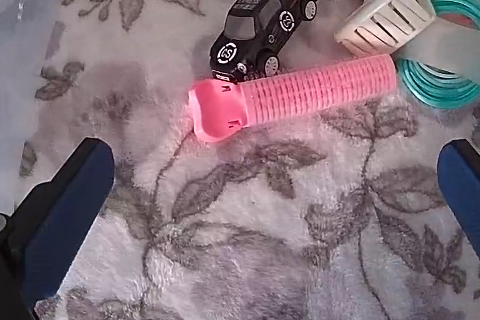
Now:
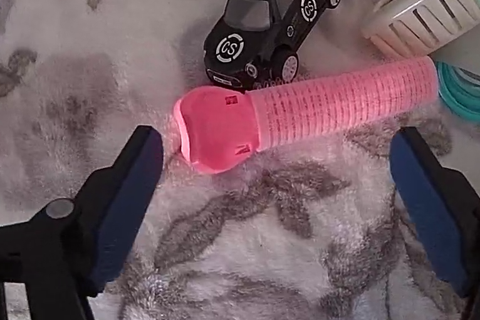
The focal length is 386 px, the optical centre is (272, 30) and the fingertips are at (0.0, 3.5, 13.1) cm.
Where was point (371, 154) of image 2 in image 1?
[344, 134]
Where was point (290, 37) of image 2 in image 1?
[271, 43]
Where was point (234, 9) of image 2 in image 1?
[230, 25]
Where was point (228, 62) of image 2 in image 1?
[225, 63]
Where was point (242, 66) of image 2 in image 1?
[236, 66]
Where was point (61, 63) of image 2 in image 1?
[103, 70]
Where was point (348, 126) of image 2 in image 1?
[318, 108]
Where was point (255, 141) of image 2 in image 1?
[244, 118]
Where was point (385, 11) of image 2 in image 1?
[352, 20]
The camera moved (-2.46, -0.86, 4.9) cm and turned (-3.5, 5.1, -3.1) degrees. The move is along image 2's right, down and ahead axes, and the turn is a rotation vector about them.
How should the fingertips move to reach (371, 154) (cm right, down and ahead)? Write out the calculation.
Match in image 1: (344, 134)
Lens distortion: small
Corrected for the turn = (344, 134) rotated by (3.5, -5.1, 3.1) degrees = (303, 111)
Shift in x = 303 − 371 = -68 px
Pixels from centre = 303 − 272 = 31 px
Depth = (focal length × move right − pixels from centre × move ahead) / shift = (386 × (-2.46) − 31 × 4.9) / (-68) = (-949.56 − 151.9) / (-68) = -1101.46 / (-68) = 16.2 cm
Right of the camera ≈ 4.4 cm
Down from the camera ≈ 5.5 cm
Offset = (right, down, depth) − fingertips = (4.4, 5.5, 16.2) − (0.0, 3.5, 13.1) = (4.4, 2.0, 3.1) cm
Between the fingers? no
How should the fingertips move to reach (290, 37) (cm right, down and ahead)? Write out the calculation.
Match in image 1: (271, 43)
Lens distortion: small
Corrected for the turn = (271, 43) rotated by (3.5, -5.1, 3.1) degrees = (236, 18)
Shift in x = 236 − 290 = -54 px
Pixels from centre = 236 − 272 = -36 px
Depth = (focal length × move right − pixels from centre × move ahead) / shift = (386 × (-2.46) − (-36) × 4.9) / (-54) = (-949.56 − (-176.4)) / (-54) = -773.16 / (-54) = 14.3 cm
Right of the camera = (x − centre x) × depth / focal length = (290 − 272) × 14.3 / 386 = 0.7 cm
Down from the camera = (y − centre y) × depth / focal length = (37 − 30) × 14.3 / 386 = 0.3 cm
Offset = (right, down, depth) − fingertips = (0.7, 0.3, 14.3) − (0.0, 3.5, 13.1) = (0.7, -3.2, 1.2) cm
Between the fingers? no
